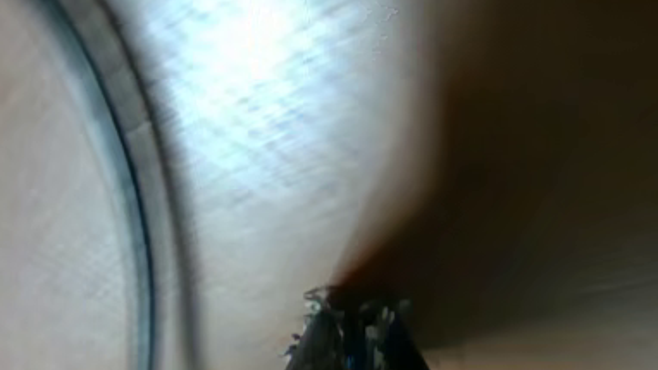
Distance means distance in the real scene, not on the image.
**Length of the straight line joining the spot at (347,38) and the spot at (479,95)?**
17 millimetres

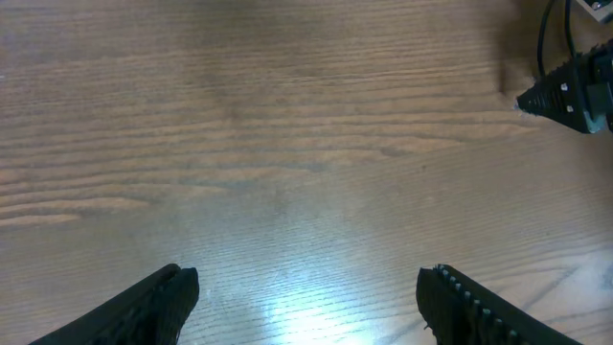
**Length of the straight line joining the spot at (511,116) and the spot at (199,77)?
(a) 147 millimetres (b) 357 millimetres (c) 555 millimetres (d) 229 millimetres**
(b)

